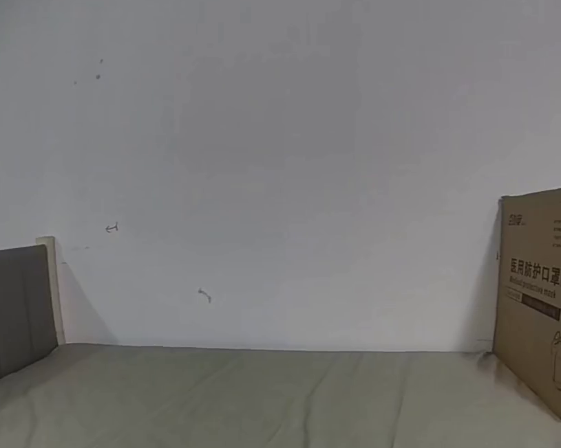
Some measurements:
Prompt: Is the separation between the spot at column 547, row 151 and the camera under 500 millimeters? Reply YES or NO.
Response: NO.

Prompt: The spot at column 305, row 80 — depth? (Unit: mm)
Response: 1170

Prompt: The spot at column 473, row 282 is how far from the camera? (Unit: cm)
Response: 108.6

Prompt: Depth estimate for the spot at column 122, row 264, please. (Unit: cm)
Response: 125.8

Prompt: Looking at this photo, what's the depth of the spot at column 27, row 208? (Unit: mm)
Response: 1326

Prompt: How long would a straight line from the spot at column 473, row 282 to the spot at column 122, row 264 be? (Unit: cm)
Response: 113.3

